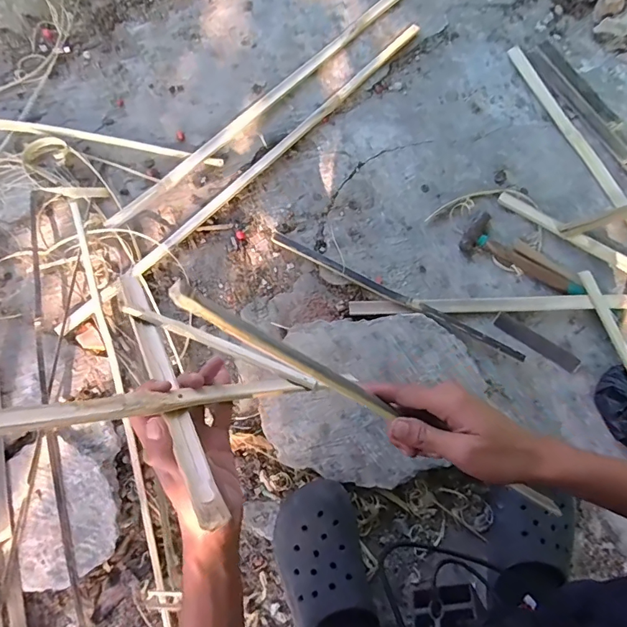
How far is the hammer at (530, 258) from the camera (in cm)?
74.1
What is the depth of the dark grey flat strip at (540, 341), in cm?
70.8
